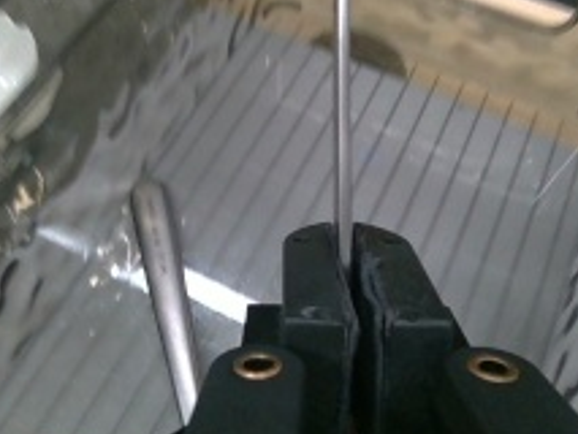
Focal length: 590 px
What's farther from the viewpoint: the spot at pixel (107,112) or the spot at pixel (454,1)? the spot at pixel (454,1)
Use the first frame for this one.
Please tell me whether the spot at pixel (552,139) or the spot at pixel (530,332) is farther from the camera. the spot at pixel (552,139)
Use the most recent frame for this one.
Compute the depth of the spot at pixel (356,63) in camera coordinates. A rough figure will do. 24 cm
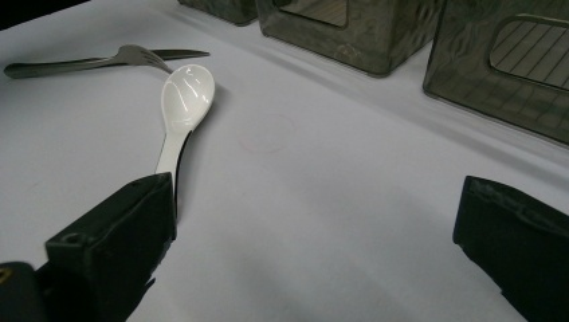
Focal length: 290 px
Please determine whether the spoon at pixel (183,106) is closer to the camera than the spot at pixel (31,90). yes
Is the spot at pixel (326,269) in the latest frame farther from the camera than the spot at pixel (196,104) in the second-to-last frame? no
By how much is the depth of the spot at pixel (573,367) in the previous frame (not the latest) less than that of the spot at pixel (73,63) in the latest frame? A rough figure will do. 14 cm
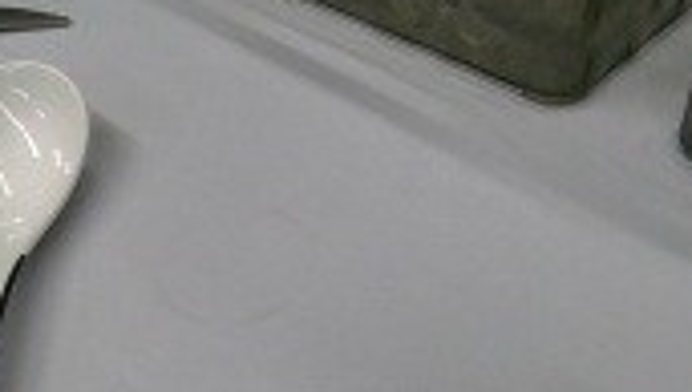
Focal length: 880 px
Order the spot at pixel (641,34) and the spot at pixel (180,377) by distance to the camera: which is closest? the spot at pixel (180,377)
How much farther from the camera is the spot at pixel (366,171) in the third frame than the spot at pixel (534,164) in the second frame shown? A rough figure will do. 8 cm
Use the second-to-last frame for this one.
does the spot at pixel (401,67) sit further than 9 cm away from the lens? yes
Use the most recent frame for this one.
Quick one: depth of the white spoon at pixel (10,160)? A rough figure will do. 23 cm
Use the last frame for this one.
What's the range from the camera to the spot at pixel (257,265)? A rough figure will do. 21 cm
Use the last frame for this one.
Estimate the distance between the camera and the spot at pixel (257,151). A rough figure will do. 24 cm
